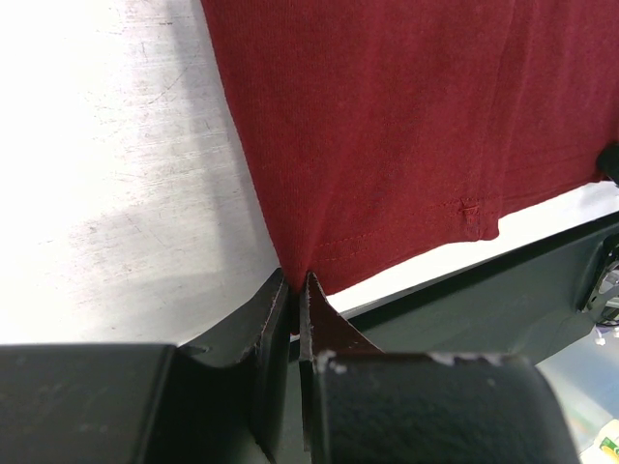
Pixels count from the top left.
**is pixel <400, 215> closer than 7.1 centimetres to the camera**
no

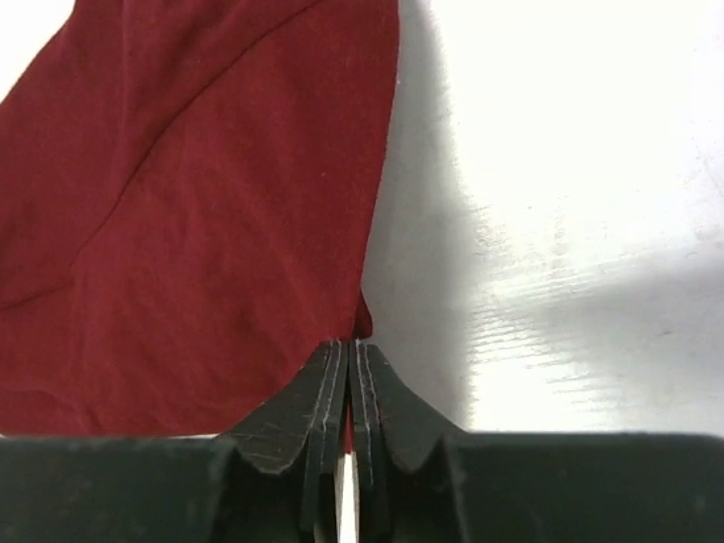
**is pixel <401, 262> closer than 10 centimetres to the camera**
no

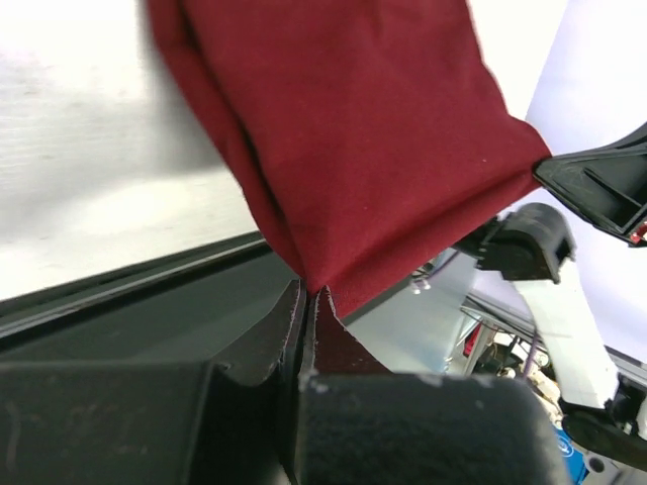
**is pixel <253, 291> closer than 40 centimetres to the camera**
yes

